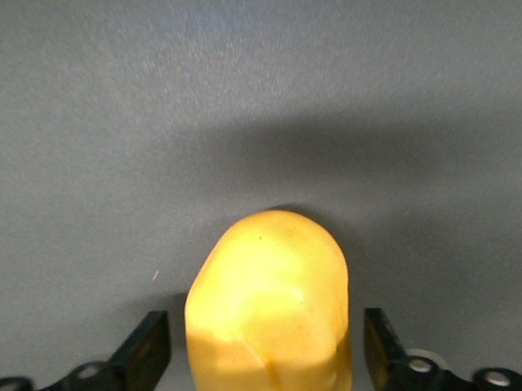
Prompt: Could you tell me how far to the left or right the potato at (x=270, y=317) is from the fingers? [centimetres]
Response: 0.4 cm to the right

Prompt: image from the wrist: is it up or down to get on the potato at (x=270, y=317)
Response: Up

